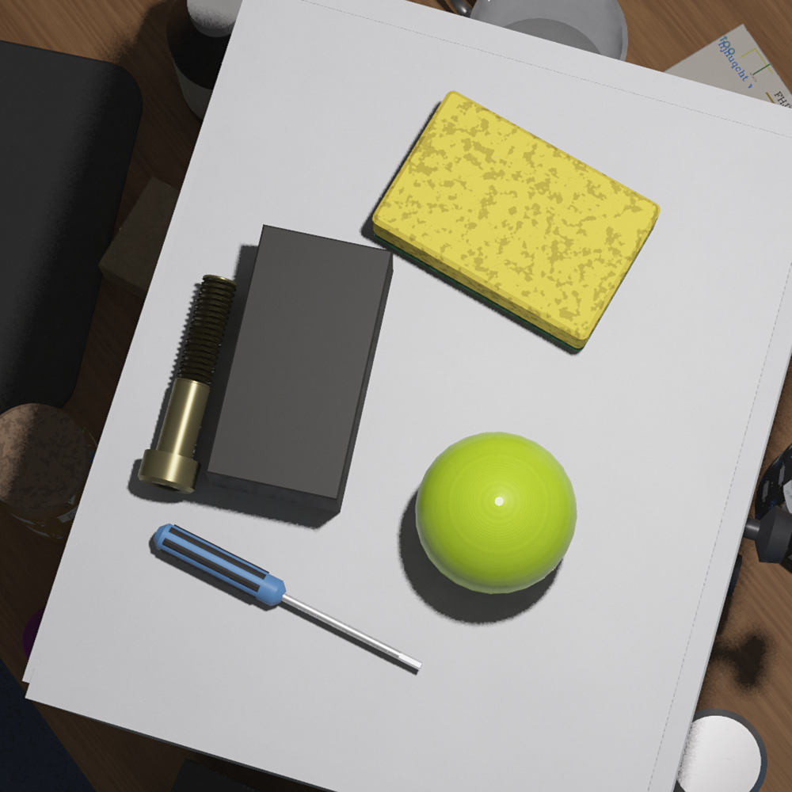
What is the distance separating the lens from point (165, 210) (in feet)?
4.339

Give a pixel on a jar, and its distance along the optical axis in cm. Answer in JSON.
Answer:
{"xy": [43, 467], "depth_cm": 119.0}

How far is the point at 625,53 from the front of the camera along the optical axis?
4.206 feet

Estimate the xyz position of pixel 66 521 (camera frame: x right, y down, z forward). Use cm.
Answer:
(-17.8, 6.8, 123.5)

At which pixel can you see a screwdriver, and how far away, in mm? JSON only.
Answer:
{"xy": [251, 580], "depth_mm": 959}

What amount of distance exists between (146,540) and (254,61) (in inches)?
8.58

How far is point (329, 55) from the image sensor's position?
1014 mm

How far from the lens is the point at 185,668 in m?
0.965

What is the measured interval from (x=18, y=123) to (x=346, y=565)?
0.494m

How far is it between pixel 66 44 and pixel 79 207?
10.5 centimetres

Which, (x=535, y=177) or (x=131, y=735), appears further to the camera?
(x=131, y=735)

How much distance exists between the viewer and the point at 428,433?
0.983 metres

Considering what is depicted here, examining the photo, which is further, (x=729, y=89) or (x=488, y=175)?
(x=729, y=89)

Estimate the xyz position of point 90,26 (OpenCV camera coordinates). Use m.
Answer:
(-0.184, -0.223, 1.379)

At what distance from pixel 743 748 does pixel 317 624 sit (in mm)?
300

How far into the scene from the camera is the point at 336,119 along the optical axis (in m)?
1.009

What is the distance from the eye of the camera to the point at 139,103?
136.0 centimetres

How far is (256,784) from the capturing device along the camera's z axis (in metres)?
1.296
